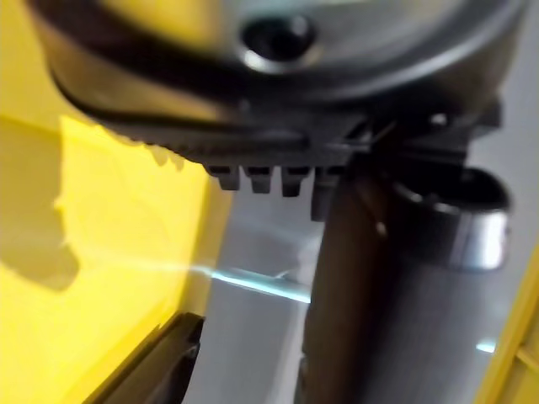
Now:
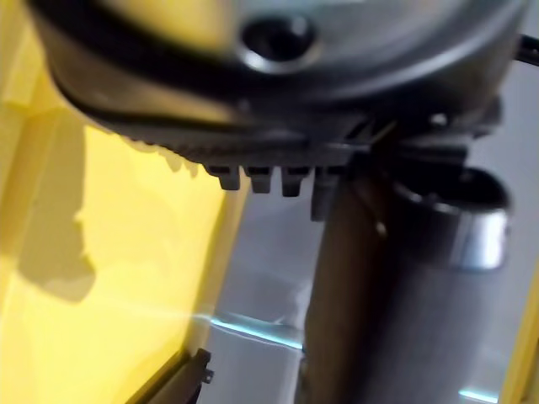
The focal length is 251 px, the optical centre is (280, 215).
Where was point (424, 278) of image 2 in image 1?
on the gripper
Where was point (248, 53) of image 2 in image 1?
moved
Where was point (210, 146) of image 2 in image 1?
on the gripper
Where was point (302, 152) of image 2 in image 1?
on the gripper
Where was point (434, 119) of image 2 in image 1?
on the gripper
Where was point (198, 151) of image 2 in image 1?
on the gripper
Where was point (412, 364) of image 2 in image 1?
on the gripper
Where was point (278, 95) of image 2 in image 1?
on the gripper
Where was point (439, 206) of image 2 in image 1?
on the gripper
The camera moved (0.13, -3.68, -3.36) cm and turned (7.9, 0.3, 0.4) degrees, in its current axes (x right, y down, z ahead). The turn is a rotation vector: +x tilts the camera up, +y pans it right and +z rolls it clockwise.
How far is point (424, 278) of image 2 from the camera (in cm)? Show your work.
In image 1: it moves with the camera, so can't triangulate
Depth ≈ 4.2 cm
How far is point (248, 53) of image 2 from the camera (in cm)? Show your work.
In image 1: it moved, so can't triangulate
Depth ≈ 4.3 cm
